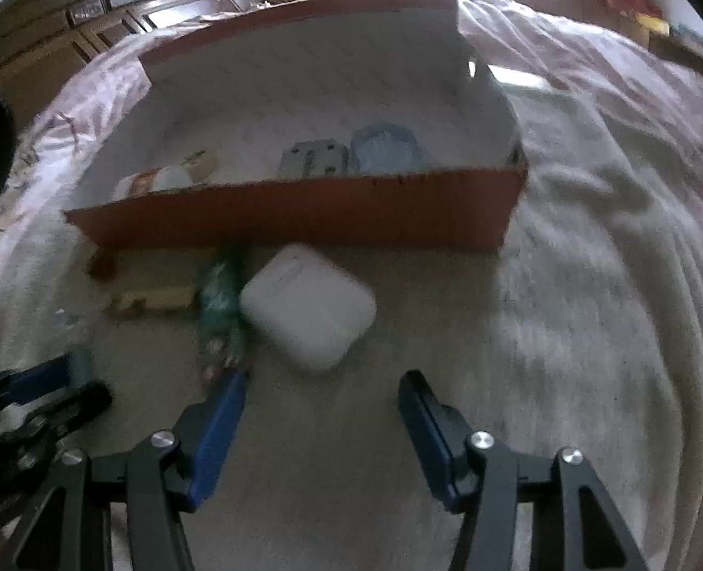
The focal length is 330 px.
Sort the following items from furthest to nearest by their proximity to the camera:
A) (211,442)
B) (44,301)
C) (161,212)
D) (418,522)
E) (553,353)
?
(44,301) → (161,212) → (553,353) → (418,522) → (211,442)

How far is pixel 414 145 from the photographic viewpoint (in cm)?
17.9

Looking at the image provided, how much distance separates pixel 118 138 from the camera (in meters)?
0.198

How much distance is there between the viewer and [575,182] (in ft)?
0.556

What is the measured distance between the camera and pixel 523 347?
12.8cm

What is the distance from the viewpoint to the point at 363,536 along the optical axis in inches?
3.86

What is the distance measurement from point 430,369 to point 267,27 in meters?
0.261

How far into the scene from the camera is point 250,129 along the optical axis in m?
0.233

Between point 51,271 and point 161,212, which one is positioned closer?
point 161,212

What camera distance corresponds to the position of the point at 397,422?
120 mm

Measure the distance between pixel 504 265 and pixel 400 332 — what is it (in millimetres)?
63

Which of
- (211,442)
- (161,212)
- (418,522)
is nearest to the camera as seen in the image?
(211,442)

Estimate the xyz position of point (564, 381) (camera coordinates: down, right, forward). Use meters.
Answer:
(0.041, 0.095, 0.117)

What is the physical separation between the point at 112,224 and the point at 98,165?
7.7cm

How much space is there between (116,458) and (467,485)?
9.1cm

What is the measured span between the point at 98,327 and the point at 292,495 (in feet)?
0.514

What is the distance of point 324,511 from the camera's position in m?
0.105

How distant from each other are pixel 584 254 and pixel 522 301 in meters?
0.055

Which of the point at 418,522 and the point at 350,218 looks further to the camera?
the point at 350,218

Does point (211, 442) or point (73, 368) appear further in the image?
point (73, 368)

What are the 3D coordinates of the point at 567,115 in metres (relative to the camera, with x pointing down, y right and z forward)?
(-0.146, 0.192, 0.208)

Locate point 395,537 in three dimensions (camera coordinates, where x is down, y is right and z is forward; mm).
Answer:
(96, 20, 96)

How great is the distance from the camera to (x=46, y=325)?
165 mm
